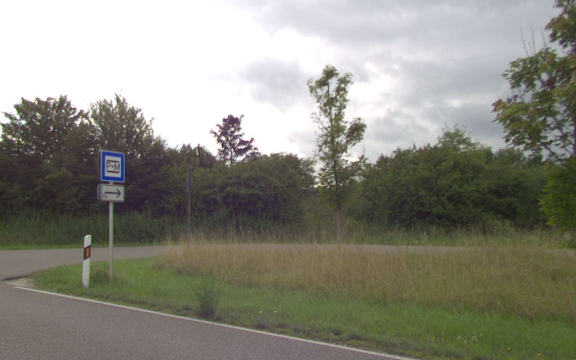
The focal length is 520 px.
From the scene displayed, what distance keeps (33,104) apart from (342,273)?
25322 mm

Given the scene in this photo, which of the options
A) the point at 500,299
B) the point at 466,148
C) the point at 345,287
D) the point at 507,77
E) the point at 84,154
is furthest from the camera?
the point at 466,148

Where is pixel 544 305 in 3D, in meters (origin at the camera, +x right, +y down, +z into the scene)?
(3.66, 1.78, 8.07)

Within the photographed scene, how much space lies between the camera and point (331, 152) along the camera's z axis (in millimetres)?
14986

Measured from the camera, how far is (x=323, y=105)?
51.3ft

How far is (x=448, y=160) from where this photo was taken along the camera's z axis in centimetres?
3148

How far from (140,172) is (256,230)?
22.7ft

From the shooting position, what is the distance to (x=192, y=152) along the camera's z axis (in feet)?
109

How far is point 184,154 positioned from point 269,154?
7.36 metres

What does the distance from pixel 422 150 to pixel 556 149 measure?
20983 mm

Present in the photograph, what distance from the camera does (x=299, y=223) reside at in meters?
29.7

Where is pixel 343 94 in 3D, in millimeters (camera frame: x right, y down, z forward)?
(1587, -2422, 15950)

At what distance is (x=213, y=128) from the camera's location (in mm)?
39507

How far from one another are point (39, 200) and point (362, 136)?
2066cm

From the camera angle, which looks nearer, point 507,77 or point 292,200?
point 507,77

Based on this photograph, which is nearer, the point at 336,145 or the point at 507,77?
the point at 507,77

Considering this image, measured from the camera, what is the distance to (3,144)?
27.1 metres

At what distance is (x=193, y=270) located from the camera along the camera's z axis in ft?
39.3

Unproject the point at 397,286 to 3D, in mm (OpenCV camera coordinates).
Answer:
(1934, 1867, 9665)

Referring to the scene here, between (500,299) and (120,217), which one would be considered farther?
(120,217)

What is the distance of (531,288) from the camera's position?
9.05 metres

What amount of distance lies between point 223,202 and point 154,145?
4931 mm

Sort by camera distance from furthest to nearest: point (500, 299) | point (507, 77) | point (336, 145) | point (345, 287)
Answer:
point (336, 145), point (507, 77), point (345, 287), point (500, 299)
